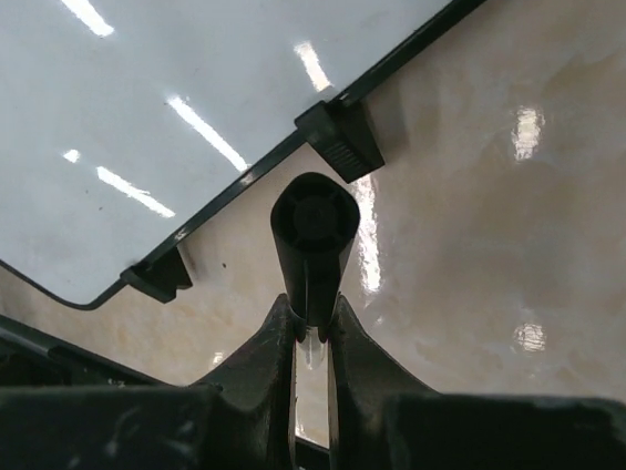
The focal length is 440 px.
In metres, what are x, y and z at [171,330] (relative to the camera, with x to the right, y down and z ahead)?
(-0.100, 0.067, 0.307)

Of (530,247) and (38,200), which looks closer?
(530,247)

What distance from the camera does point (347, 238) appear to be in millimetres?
75

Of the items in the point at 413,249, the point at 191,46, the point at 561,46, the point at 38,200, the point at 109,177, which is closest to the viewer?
the point at 561,46

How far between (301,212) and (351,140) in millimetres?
87

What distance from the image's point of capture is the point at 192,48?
0.15 metres

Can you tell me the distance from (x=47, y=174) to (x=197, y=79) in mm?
107

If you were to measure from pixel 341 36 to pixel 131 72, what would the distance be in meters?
0.08

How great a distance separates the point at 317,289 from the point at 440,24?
89 mm

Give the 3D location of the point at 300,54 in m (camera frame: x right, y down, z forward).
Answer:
(-0.004, -0.060, 0.146)

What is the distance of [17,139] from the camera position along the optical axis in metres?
0.20

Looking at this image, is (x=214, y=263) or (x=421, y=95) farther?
(x=214, y=263)

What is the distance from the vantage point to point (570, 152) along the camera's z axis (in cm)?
13.6

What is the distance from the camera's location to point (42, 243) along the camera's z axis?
260 mm

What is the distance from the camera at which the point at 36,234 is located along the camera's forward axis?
0.25m

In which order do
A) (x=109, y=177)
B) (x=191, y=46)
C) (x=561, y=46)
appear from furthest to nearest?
(x=109, y=177), (x=191, y=46), (x=561, y=46)

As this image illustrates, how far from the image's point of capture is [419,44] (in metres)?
0.13

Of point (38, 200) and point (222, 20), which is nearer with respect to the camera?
point (222, 20)

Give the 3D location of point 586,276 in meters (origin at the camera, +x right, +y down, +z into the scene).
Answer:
(0.092, 0.014, 0.141)

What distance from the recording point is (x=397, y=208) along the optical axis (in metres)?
0.18

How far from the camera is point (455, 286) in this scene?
17.0 cm

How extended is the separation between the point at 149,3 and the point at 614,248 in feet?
0.56

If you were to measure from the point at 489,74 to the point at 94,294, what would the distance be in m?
0.26
